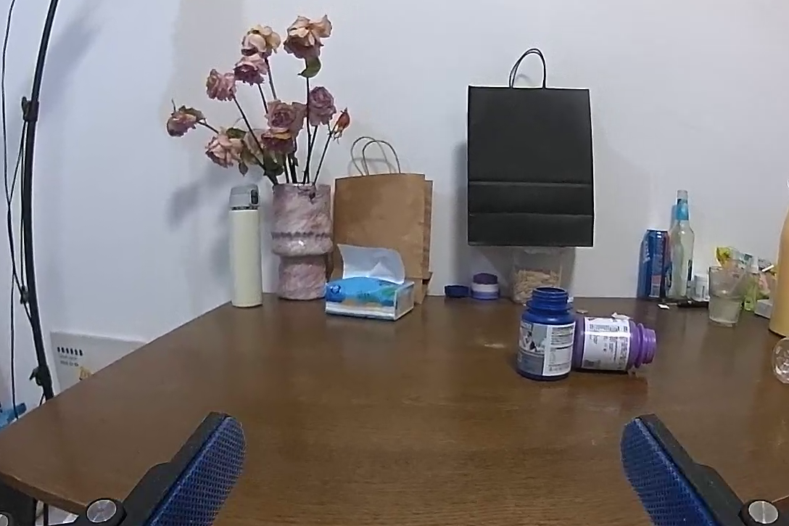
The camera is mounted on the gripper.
Someone sharing the camera's viewpoint is told to glance toward the blue bottle located at <549, 323>. With 12 o'clock straight ahead, should they glance nearer 3 o'clock or 9 o'clock?

3 o'clock.

If this photo were printed as a transparency, would the blue bottle located at <549, 323> appear on the left or right when viewed face-down?

Left.

